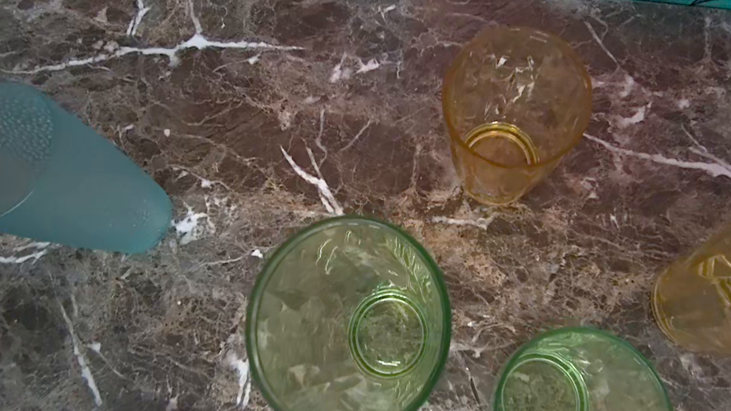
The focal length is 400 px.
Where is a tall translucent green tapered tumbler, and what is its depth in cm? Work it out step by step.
Position in the image: (24, 175)
Edges: (36, 239), (66, 111)
Size in the image = sqrt((66 - 36)**2 + (239 - 111)**2) = 131 px
True size ~ 7.5 cm
Depth = focal length * true size / size in the image = 400 * 7.5 / 131 = 22.9 cm
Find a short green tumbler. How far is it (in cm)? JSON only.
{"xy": [371, 332], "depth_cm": 29.5}
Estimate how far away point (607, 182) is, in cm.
30.4
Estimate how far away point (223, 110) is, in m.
0.345
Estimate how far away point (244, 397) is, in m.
0.293
